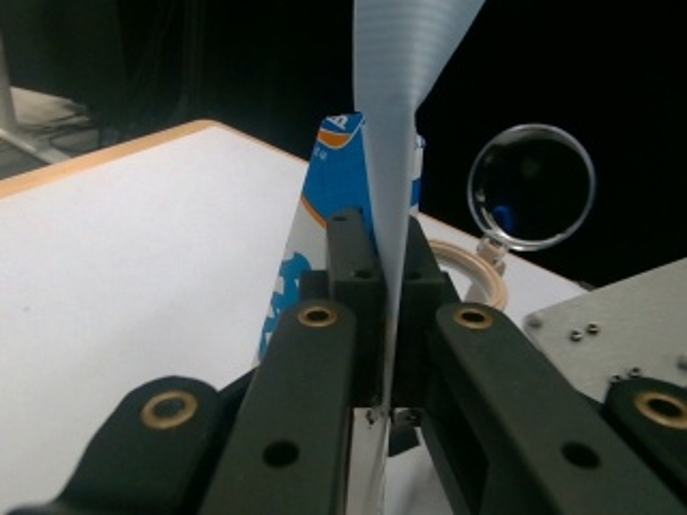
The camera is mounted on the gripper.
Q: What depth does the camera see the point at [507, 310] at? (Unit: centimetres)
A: 43.9cm.
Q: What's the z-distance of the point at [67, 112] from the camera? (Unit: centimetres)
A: 199.6cm.
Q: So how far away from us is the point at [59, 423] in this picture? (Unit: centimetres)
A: 25.5cm.
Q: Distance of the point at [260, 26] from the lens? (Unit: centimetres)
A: 140.2cm.
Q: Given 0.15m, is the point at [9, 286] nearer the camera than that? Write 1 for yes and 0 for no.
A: 0
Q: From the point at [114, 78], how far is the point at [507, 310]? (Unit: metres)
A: 1.777m.
